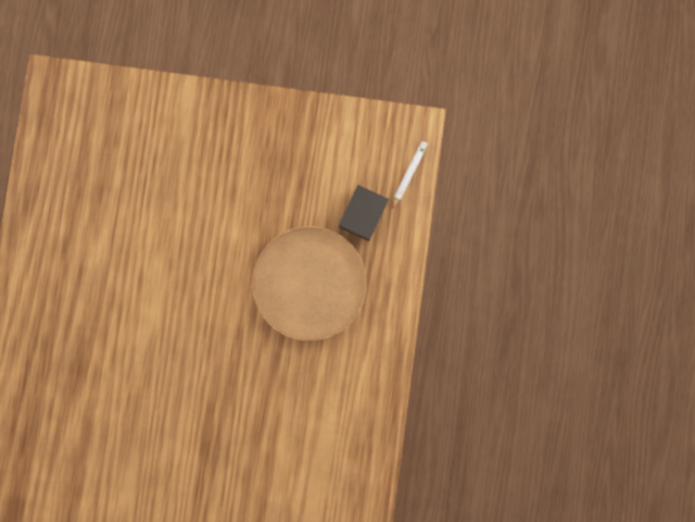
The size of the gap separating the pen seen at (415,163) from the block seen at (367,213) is 0.8 cm.
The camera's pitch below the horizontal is 87 deg.
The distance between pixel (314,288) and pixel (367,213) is 14.1 cm.
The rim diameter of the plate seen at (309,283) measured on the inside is 16.8 cm.
